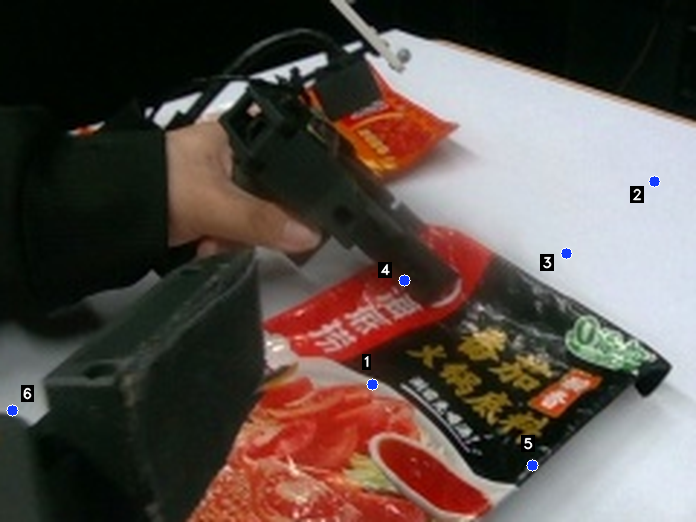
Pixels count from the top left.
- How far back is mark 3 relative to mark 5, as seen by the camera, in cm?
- 12.5cm
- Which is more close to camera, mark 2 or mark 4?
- mark 4
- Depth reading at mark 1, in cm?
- 28.4cm
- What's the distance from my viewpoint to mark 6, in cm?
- 32.9cm
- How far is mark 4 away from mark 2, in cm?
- 22.4cm
